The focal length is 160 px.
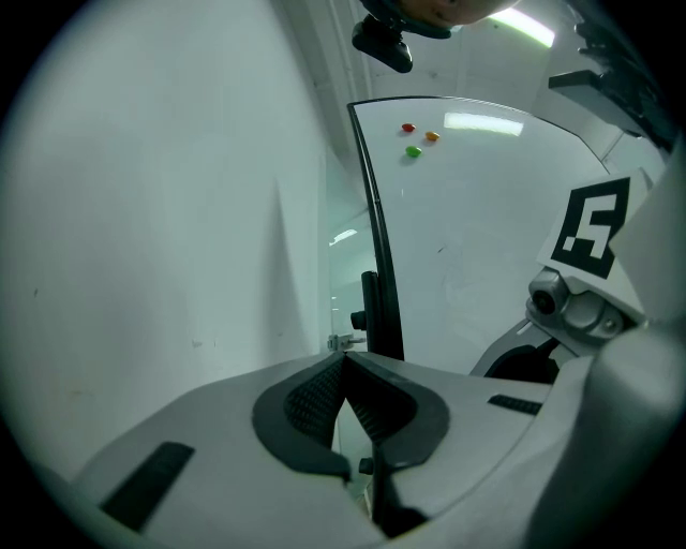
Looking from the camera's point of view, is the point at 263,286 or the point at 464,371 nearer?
the point at 464,371

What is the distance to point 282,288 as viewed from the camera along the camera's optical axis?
417 millimetres

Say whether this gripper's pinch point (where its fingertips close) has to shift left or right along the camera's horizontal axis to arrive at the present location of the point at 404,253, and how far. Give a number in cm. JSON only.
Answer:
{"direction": "right", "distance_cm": 6.9}

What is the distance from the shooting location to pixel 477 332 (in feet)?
0.49

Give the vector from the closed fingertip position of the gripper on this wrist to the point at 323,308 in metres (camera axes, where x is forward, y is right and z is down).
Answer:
(0.590, -0.098, 0.095)

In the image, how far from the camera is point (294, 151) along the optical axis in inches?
23.58

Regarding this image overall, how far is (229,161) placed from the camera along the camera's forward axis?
0.841ft

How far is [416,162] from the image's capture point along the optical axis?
23.5cm

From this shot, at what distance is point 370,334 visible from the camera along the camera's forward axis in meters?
0.17

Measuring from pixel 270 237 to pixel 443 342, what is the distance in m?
0.42

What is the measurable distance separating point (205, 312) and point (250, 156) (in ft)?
1.24

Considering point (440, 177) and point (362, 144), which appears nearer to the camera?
point (440, 177)

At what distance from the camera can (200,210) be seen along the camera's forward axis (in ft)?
0.66

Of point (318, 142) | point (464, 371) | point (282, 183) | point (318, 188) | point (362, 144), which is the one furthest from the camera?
point (318, 142)

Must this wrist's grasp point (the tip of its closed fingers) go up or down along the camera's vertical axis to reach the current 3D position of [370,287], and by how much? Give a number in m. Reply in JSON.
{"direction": "up", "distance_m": 0.038}

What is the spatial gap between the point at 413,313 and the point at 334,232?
806 millimetres

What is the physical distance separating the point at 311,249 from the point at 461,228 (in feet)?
1.90

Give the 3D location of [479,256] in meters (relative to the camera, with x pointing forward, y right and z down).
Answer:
(0.172, 0.175, -0.023)

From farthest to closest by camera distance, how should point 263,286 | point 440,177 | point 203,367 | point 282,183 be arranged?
1. point 282,183
2. point 263,286
3. point 440,177
4. point 203,367

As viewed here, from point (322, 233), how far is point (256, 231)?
0.49 metres

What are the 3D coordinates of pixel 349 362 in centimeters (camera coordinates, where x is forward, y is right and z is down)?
(9.9, 0.4, 5.9)

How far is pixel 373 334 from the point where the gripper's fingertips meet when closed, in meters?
0.06

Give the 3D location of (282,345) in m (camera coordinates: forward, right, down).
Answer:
(0.372, -0.153, 0.179)

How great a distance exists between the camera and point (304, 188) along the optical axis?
0.69 meters

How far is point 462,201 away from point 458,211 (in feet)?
0.08

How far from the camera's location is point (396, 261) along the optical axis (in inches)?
7.72
